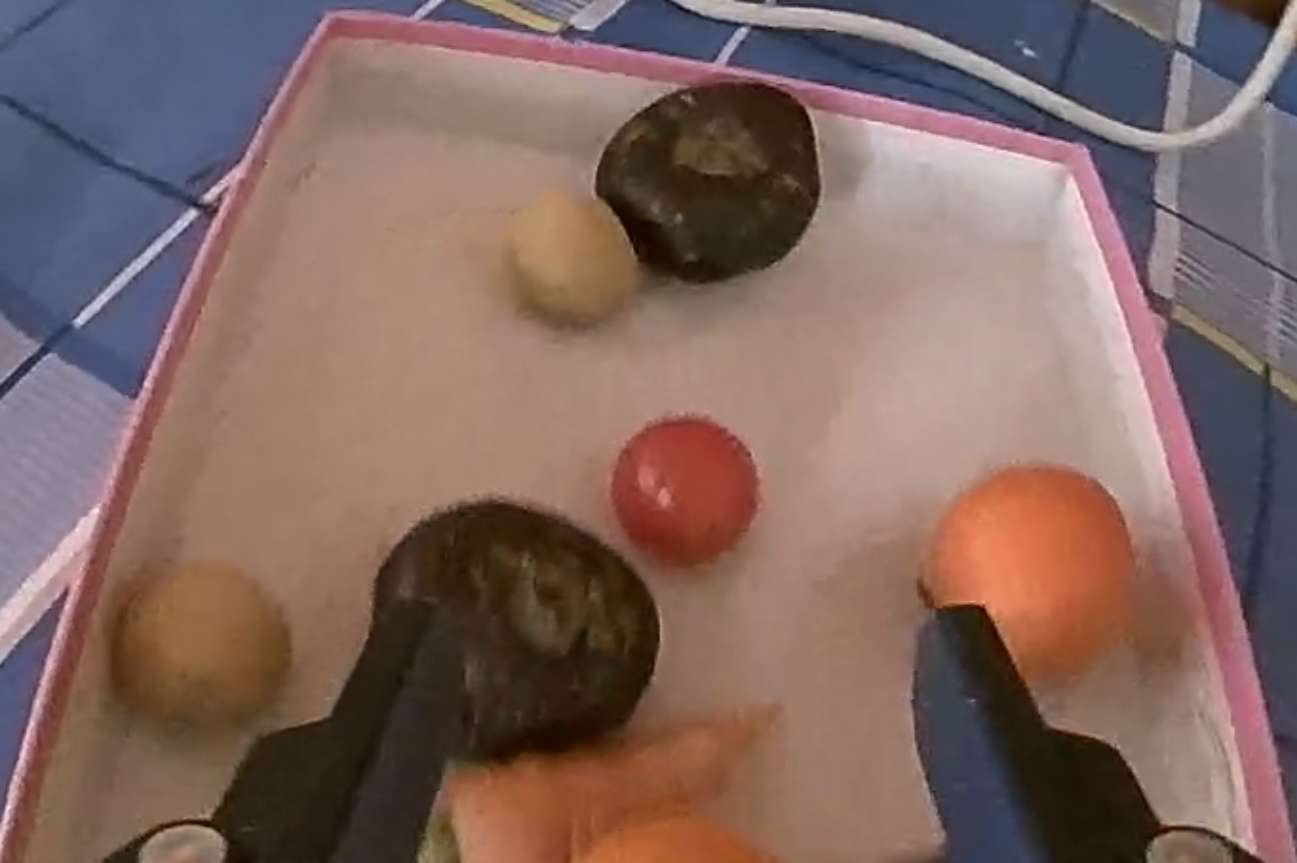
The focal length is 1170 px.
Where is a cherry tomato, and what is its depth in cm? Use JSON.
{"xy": [683, 476], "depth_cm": 19.8}
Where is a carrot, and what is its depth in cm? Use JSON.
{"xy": [523, 820], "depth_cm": 15.0}
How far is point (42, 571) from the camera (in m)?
0.182
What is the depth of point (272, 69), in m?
0.289
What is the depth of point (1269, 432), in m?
0.272
